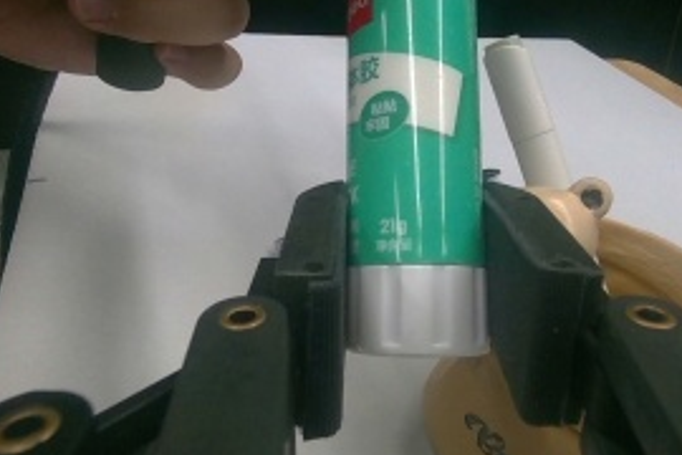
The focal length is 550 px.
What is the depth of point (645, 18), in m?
1.373
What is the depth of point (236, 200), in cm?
28.1
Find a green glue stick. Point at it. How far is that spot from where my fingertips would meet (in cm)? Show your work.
Where the fingertips would meet: pixel (398, 224), depth ≈ 11.2 cm
Green glue stick: pixel (418, 299), depth ≈ 8.3 cm
Forward = object depth − fingertip depth = 8.3 − 11.2 = -2.9 cm
Right of the fingertips ≈ 0.1 cm
Down from the fingertips ≈ 1.0 cm
Total distance = √(forward² + right² + down²) = √((-2.9)² + 0.1² + 1.0²) = 3.1 cm
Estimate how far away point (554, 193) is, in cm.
13.1
